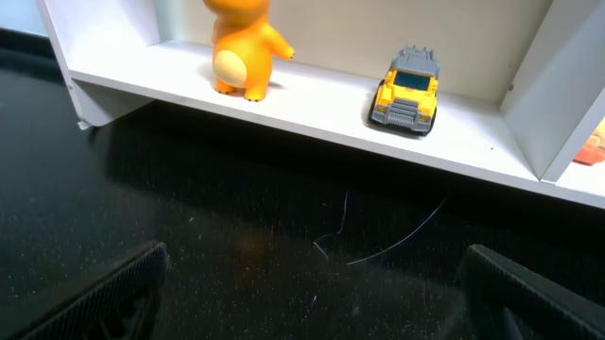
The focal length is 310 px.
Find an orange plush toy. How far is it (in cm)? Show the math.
Position in the image: (247, 39)
Endpoints: (214, 53), (288, 43)
Apparent span = √((288 - 214)² + (53 - 43)²) = 75 px
Physical span ≈ 7.8 cm
Distance = focal length · physical span / apparent span = 310 · 7.8 / 75 = 32.2 cm
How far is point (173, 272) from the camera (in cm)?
25.9
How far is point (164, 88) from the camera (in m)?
0.352
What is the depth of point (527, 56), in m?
0.359
